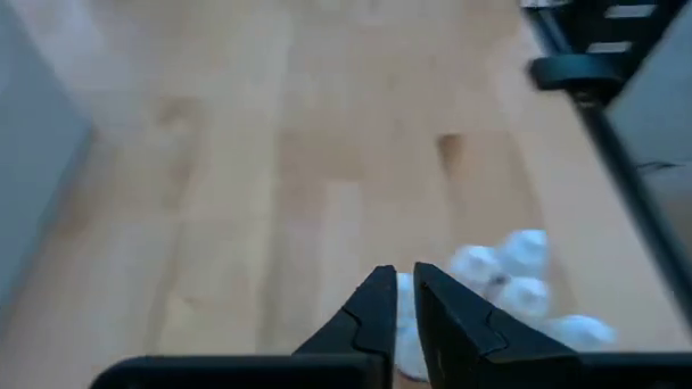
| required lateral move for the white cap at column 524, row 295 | right |
